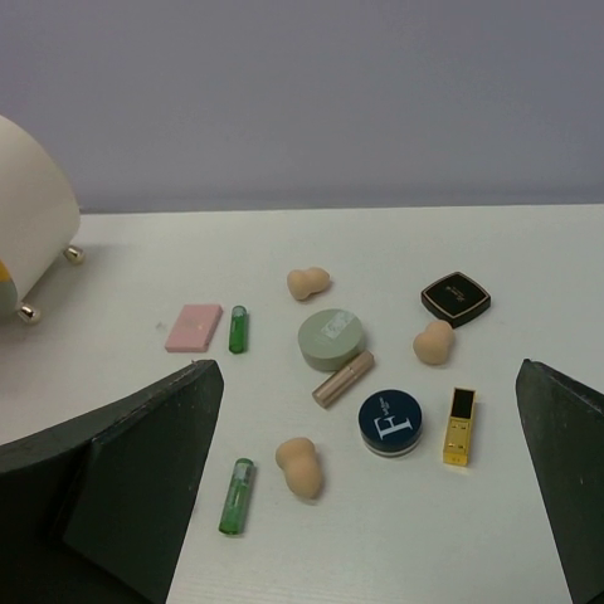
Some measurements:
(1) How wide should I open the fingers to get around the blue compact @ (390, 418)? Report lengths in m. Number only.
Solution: 0.061
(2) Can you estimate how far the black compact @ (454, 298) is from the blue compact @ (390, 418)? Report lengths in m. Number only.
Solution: 0.185
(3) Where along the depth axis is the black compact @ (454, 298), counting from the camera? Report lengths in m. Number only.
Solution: 0.601
